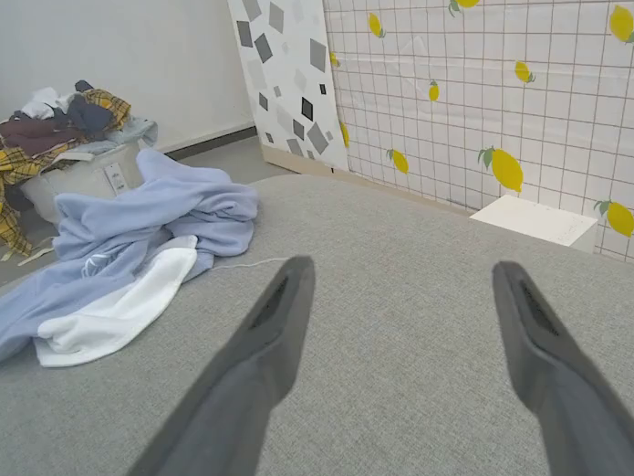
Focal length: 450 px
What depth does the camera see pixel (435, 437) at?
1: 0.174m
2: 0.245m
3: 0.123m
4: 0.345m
2
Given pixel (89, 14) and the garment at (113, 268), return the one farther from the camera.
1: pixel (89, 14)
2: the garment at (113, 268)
1
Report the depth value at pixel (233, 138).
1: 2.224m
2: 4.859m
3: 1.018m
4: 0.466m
1
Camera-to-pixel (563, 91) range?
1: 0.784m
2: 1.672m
1
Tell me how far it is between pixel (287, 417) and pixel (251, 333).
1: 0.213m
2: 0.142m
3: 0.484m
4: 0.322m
1
